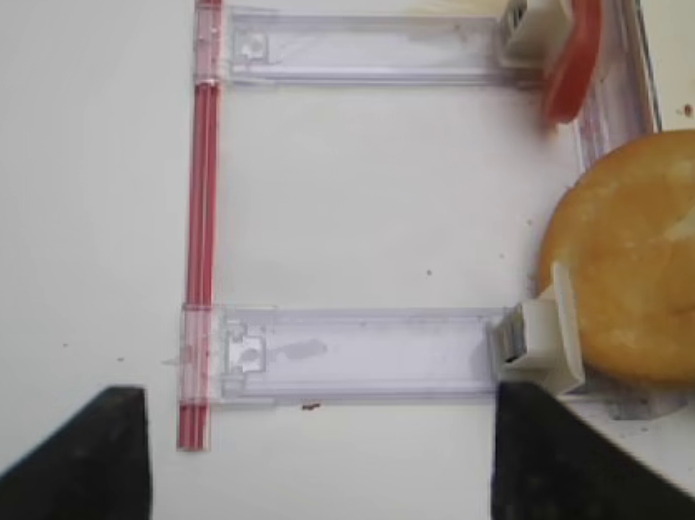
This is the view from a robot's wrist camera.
> The white block at <544, 346>: how far in front of the fingers, along the direction the hand points? A rough figure will do. Write numbers in words.
one hundred forty-one millimetres
> In the photo, does the white block at <544, 346> appear to the left of the hand? Write 1 for yes and 0 for no.
0
